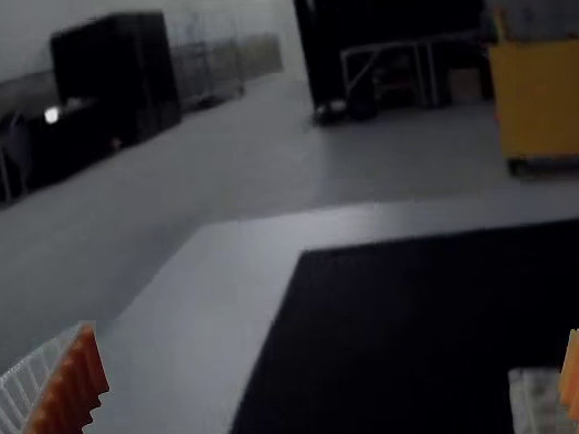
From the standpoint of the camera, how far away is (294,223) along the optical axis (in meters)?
1.122

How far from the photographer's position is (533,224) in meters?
0.875

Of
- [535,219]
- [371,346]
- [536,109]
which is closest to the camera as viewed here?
[371,346]

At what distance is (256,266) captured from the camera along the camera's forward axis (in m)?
0.934

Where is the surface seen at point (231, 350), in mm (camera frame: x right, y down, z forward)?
(-68, 152, 684)

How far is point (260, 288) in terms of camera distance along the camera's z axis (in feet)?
2.775

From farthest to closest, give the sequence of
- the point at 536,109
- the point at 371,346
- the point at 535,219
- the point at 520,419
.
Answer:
the point at 536,109 > the point at 535,219 > the point at 371,346 > the point at 520,419

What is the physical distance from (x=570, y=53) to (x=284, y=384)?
3504 mm

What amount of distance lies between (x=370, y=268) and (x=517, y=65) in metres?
3.180

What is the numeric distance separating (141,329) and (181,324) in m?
0.060

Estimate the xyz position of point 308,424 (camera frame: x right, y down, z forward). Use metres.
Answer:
(0.015, 0.183, 0.516)

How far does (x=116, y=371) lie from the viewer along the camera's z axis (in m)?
0.683

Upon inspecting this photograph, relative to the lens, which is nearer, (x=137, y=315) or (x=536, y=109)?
(x=137, y=315)

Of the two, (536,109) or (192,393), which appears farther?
(536,109)

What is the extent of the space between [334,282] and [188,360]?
0.779 ft

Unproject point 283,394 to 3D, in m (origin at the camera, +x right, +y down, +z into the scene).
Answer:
(-0.007, 0.171, 0.571)

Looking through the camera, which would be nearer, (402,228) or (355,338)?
(355,338)

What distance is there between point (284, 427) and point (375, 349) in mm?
149

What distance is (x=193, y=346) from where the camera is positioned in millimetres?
713

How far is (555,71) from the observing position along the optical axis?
344.5 cm

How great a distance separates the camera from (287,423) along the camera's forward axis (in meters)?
0.522

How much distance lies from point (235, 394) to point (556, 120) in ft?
11.652

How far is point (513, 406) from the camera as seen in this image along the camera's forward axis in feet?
1.540
